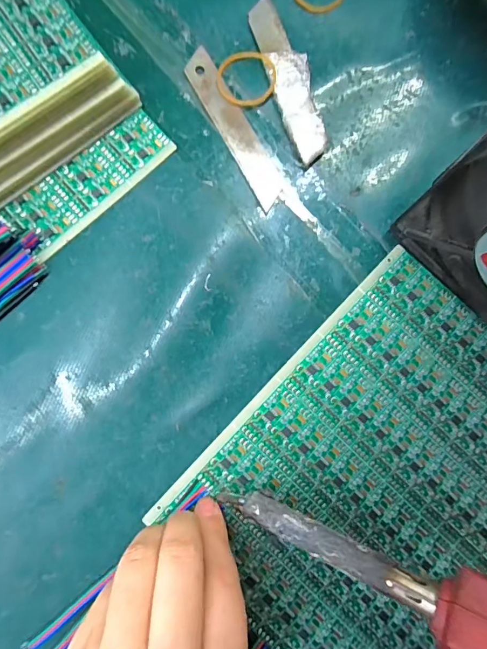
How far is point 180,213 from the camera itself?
22.5 centimetres

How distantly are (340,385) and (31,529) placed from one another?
0.568 ft

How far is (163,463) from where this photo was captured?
214 mm

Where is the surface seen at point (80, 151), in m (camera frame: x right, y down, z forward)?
(-0.089, -0.094, 0.227)

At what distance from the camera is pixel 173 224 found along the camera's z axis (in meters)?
0.225

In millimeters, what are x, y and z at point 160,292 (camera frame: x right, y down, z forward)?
(-44, -17, 222)

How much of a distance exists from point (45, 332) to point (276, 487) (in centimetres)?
14.4

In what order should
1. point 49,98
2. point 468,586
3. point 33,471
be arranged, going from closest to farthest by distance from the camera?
point 468,586
point 49,98
point 33,471

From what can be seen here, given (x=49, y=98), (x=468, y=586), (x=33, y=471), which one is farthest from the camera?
(x=33, y=471)

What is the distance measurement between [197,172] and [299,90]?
7.2cm

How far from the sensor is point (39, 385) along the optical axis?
0.221m

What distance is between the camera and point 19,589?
210mm

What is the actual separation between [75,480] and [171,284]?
0.366ft

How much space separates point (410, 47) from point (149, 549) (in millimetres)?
292

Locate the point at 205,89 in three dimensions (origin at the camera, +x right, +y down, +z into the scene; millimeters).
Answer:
(-21, -132, 231)

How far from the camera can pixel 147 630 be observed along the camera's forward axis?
147mm

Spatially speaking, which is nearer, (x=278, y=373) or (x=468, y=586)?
(x=468, y=586)

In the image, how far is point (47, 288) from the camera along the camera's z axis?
0.732 feet

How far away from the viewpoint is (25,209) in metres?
0.226

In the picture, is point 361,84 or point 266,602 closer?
point 266,602

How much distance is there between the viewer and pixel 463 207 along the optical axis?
19.9cm

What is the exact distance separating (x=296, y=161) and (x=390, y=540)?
206mm

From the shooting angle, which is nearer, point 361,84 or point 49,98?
point 49,98
